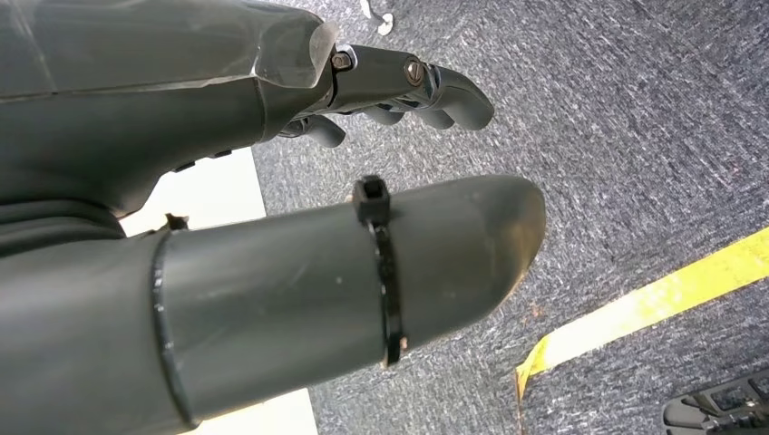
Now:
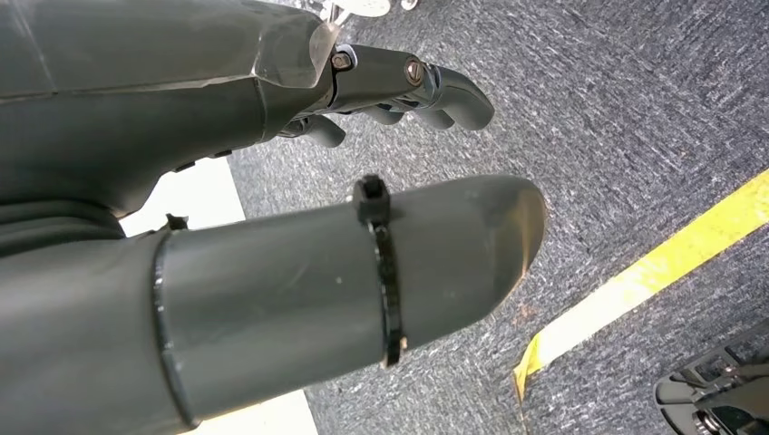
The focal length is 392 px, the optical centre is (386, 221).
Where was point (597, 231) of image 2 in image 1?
[625, 240]
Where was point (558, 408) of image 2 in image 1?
[557, 412]
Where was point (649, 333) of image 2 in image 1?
[666, 352]
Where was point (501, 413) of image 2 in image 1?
[497, 408]
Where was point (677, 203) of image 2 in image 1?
[720, 222]
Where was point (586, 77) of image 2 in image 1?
[638, 74]
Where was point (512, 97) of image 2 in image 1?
[553, 86]
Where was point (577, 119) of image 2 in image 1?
[621, 118]
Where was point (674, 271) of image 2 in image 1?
[703, 292]
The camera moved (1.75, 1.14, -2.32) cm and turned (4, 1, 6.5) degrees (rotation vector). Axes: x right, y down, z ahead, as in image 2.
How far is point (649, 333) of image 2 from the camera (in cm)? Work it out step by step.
Same point in image 1: (666, 352)
Lens distortion: small
Without the rotation = (666, 352) rotated by (-4, -1, -6.5) degrees = (677, 348)
Shift in x = 677 - 649 = 28 px
Pixels from centre = 677 - 386 = 291 px
Depth = (focal length · move right - pixels from centre · move ahead) / shift = (392 · 1.75 - 291 · (-2.32)) / 28 = (686 - (-675.12)) / 28 = 1361.12 / 28 = 48.6 cm
